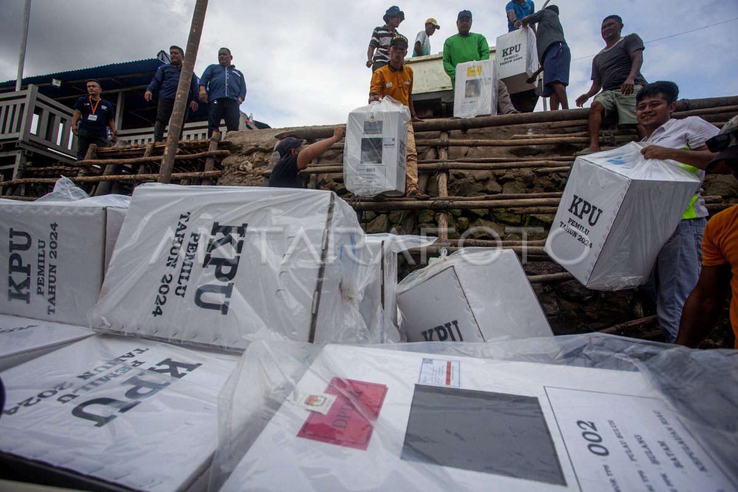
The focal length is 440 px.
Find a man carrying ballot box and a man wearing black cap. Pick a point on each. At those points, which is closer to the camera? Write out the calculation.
Man carrying ballot box: at (693, 220), depth ~ 226.1 cm
Man wearing black cap: at (401, 93), depth ~ 416.3 cm
Compare the depths: 226.1 < 416.3
Closer: man carrying ballot box
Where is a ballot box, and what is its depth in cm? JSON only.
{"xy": [617, 217], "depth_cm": 205.4}
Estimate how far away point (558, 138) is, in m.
3.836
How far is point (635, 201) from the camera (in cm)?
203.1
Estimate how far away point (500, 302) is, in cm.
222.8
